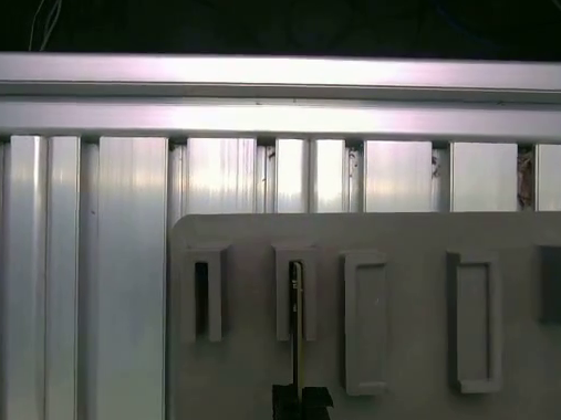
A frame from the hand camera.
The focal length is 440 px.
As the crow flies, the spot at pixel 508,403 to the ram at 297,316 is 10.7 centimetres.
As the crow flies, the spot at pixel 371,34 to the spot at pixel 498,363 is 101.0 centimetres.
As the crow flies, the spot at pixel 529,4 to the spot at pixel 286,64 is 114.6 centimetres.
